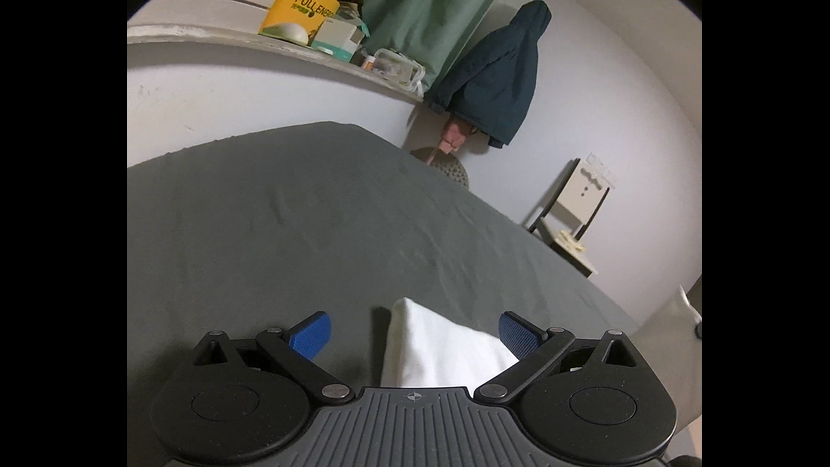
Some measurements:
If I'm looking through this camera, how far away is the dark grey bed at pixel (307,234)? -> 0.238 metres.
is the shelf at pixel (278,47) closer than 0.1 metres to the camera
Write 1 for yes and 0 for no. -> 0
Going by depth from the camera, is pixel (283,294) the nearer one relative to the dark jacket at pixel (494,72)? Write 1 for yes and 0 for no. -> 1
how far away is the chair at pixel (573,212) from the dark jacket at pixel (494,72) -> 1.098 metres.
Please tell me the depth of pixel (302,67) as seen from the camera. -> 0.353 metres.
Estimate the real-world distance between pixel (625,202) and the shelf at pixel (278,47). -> 2.247 metres.
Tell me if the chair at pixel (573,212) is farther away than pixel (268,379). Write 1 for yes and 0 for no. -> 1
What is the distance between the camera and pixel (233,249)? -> 0.174 metres.
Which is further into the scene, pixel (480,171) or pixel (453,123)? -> Pixel (480,171).
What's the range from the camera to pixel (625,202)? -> 1.562 metres.
